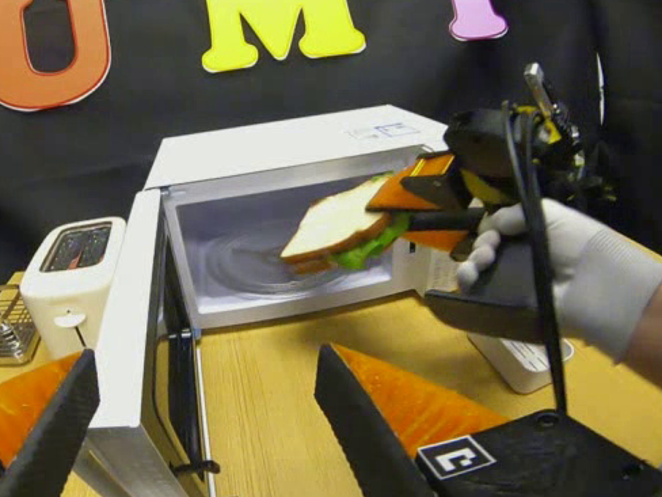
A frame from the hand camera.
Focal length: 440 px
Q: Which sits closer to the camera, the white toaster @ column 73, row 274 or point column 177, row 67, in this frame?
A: white toaster @ column 73, row 274
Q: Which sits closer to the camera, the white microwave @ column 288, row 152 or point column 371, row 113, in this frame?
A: white microwave @ column 288, row 152
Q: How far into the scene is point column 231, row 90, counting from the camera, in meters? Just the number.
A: 0.744
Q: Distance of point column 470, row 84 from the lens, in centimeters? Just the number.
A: 90.9
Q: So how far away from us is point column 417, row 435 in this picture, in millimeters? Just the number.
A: 104
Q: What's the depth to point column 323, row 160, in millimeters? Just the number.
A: 451
